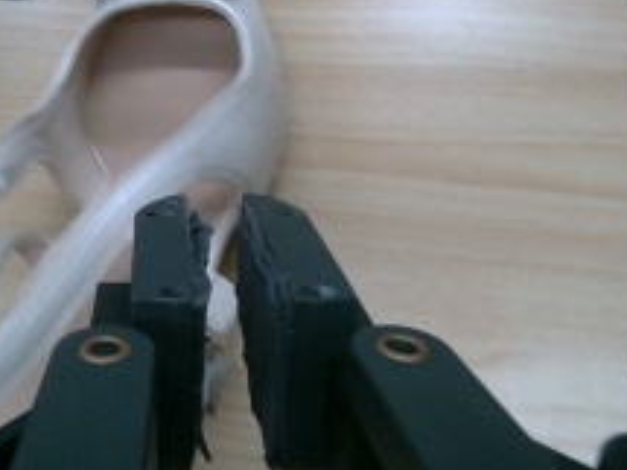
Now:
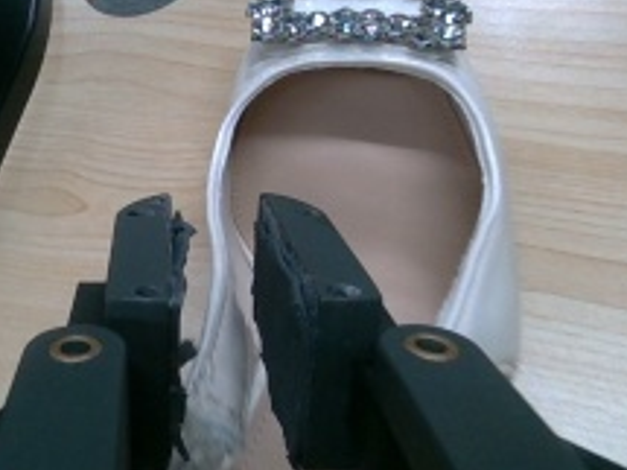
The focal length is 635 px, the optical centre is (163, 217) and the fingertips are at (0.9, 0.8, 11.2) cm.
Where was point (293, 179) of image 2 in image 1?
[130, 99]
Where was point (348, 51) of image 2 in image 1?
out of view
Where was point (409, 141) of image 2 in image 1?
[212, 64]
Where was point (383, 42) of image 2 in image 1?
out of view
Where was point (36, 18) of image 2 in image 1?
out of view
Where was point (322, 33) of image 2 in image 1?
out of view
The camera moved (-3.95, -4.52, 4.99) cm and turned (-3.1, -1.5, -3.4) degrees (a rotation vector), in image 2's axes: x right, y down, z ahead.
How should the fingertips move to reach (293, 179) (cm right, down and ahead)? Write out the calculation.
Same point in image 1: (130, 99)
Lens distortion: small
With the camera's turn undone = (130, 99) rotated by (3.1, 1.5, 3.4) degrees = (155, 62)
Parallax in x = 155 − 293 = -138 px
Pixels from centre = 155 − 163 = -8 px
Depth = (focal length × move right − pixels from centre × move ahead) ÷ parallax = (635 × (-3.95) − (-8) × 4.99) ÷ (-138) = (-2508.25 − (-39.92)) ÷ (-138) = -2468.33 ÷ (-138) = 17.9 cm
Right of the camera = (x − centre x) × depth ÷ focal length = (293 − 163) × 17.9 ÷ 635 = 3.7 cm
Down from the camera = (y − centre y) × depth ÷ focal length = (179 − 217) × 17.9 ÷ 635 = -1.1 cm
Offset = (right, down, depth) − fingertips = (3.7, -1.1, 17.9) − (0.9, 0.8, 11.2) = (2.8, -1.9, 6.7) cm
Between the fingers? no
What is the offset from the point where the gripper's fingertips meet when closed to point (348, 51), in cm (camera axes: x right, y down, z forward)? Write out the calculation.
Same point in image 1: out of view, so can't triangulate
Estimated depth ≈ 16.3 cm
Right of the camera = (x − centre x) × depth ÷ focal length = (348 − 163) × 16.3 ÷ 635 = 4.7 cm
Down from the camera = (y − centre y) × depth ÷ focal length = (51 − 217) × 16.3 ÷ 635 = -4.3 cm
Offset = (right, down, depth) − fingertips = (4.7, -4.3, 16.3) − (0.9, 0.8, 11.2) = (3.8, -5.1, 5.1) cm
Between the fingers? no
